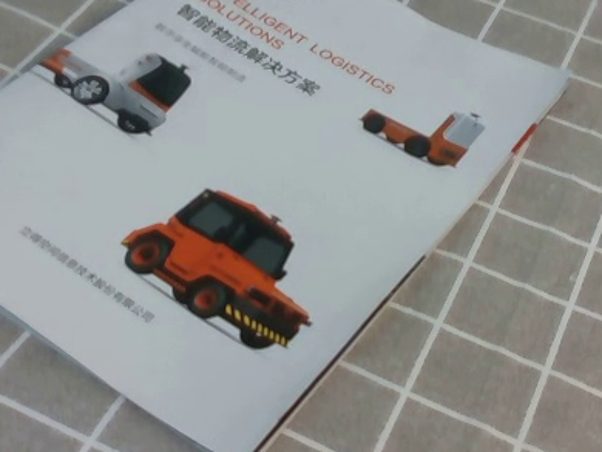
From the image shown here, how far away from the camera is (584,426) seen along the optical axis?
373 millimetres

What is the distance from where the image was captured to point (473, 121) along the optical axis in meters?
0.486

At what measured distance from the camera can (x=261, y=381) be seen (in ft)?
1.204

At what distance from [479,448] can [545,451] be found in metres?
0.026

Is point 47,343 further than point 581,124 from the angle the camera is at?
No

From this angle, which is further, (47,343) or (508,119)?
(508,119)

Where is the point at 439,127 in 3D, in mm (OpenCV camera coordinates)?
(70, -50, 481)

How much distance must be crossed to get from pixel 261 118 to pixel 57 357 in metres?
0.165

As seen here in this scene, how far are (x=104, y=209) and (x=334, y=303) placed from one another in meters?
0.111

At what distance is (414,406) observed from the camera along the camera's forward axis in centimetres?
37.0

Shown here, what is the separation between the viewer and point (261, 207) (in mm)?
429

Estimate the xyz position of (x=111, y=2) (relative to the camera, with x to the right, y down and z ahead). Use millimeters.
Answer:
(-102, -121, 520)

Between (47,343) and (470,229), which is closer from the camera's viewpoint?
(47,343)

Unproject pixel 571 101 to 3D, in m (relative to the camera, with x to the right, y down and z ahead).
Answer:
(0.144, -0.066, 0.508)

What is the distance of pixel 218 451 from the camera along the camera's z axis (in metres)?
0.345

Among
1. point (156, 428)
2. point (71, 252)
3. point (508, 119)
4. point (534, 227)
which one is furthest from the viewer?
point (508, 119)

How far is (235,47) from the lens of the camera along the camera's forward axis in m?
0.502

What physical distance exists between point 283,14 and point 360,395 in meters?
0.243

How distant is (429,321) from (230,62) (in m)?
0.182

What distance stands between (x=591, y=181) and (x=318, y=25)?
6.67 inches

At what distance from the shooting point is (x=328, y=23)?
526mm

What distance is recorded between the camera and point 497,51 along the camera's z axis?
1.733 ft

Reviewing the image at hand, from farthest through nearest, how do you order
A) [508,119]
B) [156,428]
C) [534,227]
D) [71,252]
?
[508,119] > [534,227] > [71,252] > [156,428]
